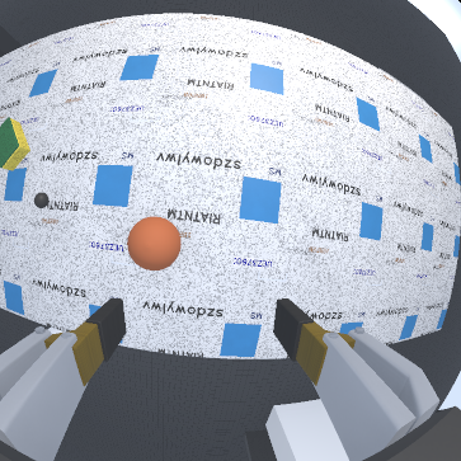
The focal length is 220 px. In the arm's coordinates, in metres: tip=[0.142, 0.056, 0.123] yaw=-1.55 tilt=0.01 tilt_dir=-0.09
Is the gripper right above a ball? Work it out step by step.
Ball: at (154, 243)
Spot straight below the gripper: (199, 265)
Error right in the image ≈ -0.049 m
Error up in the image ≈ 0.036 m
Image right, in the arm's axes = (cos(yaw), sin(yaw)) = (cos(-1.55), sin(-1.55)) = (0.021, -1.000)
Image up, in the arm's axes = (-sin(yaw), cos(yaw)) = (1.000, 0.021)
Move = error right * image right + error up * image up = -0.049 * (0.021, -1.000) + 0.036 * (1.000, 0.021) = (0.035, 0.050) m
Target = tip + move = (0.142, 0.056) + (0.035, 0.050) = (0.177, 0.106) m
Distance to move = sqrt(0.035^2 + 0.050^2) = 0.061 m
Lined up (within 0.02 m)? 0.061 >= 0.02, so no
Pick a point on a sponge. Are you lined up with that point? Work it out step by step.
Sponge: at (10, 144)
Spot straight below the gripper: (199, 265)
Error right in the image ≈ -0.323 m
Error up in the image ≈ 0.202 m
Image right, in the arm's axes = (cos(yaw), sin(yaw)) = (cos(-1.55), sin(-1.55)) = (0.021, -1.000)
Image up, in the arm's axes = (-sin(yaw), cos(yaw)) = (1.000, 0.021)
Move = error right * image right + error up * image up = -0.323 * (0.021, -1.000) + 0.202 * (1.000, 0.021) = (0.195, 0.327) m
Target = tip + move = (0.142, 0.056) + (0.195, 0.327) = (0.337, 0.383) m
Distance to move = sqrt(0.195^2 + 0.327^2) = 0.381 m
Lined up (within 0.02 m)? 0.381 >= 0.02, so no
